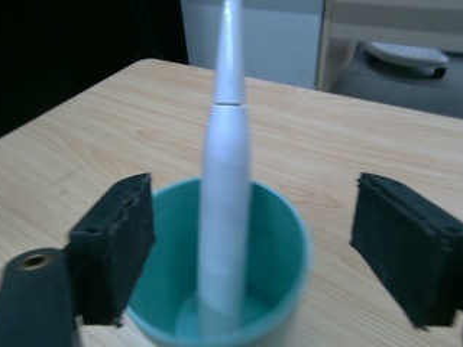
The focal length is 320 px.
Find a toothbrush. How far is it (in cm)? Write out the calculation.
Location: (226, 180)
Endpoints: (202, 167), (247, 169)
Apparent span = √((247 − 202)² + (169 − 167)²) = 45 px
Actual span ≈ 2.2 cm
Depth = focal length × actual span / apparent span = 320 × 2.2 / 45 = 15.6 cm
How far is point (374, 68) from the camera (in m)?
1.687
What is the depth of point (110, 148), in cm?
37.0
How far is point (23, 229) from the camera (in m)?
0.289
